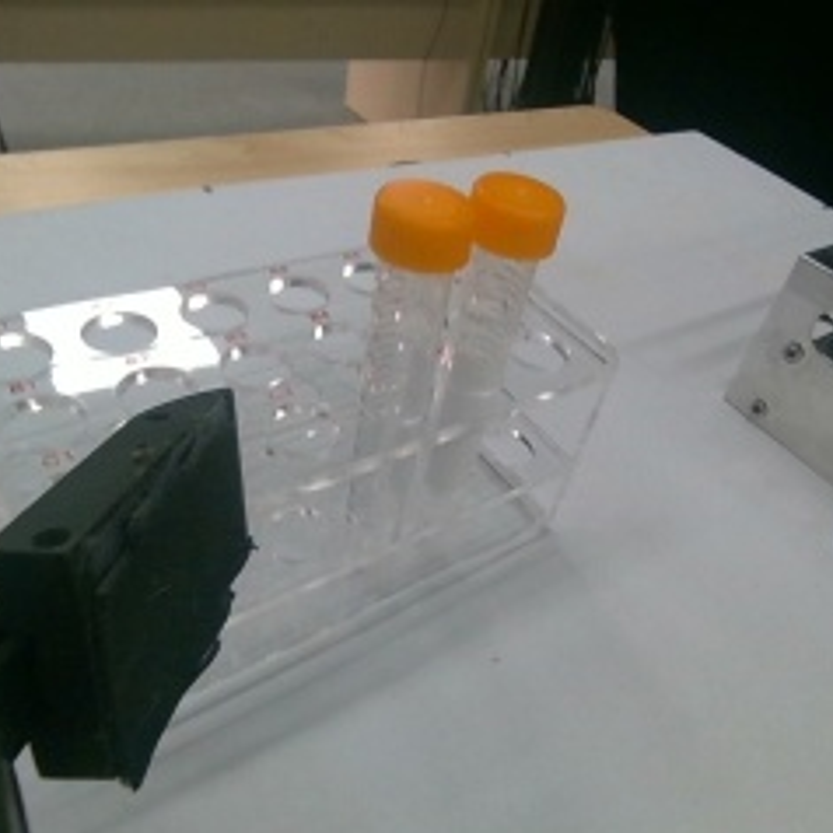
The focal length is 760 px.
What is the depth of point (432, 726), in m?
0.199
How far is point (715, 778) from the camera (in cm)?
20.3
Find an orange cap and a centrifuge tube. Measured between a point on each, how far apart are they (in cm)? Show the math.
Orange cap: at (519, 204), depth ≈ 16.0 cm
Centrifuge tube: at (421, 208), depth ≈ 14.9 cm
Difference in the image plane ≈ 2.0 cm
Depth difference = 16.0 − 14.9 = 1.1 cm
Total distance = √(difference in the image plane² + depth difference²) = √(2.0² + 1.1²) = 2.3 cm
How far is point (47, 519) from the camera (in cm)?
6.5
